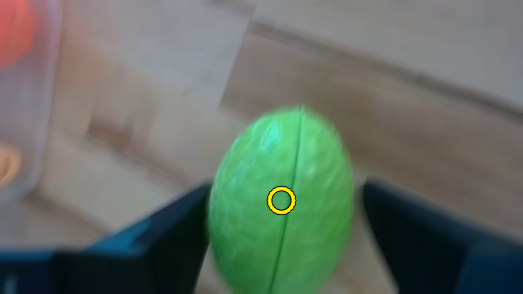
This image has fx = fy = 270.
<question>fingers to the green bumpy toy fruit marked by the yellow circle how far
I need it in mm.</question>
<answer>My estimate: 36 mm.</answer>
